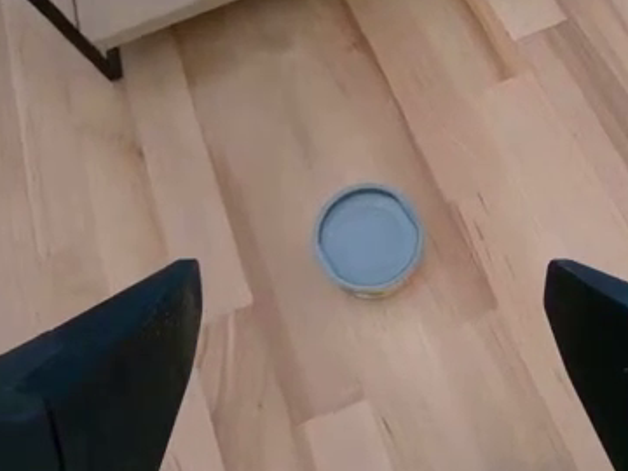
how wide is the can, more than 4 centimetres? Yes.
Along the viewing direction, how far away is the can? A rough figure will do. About 33 centimetres.
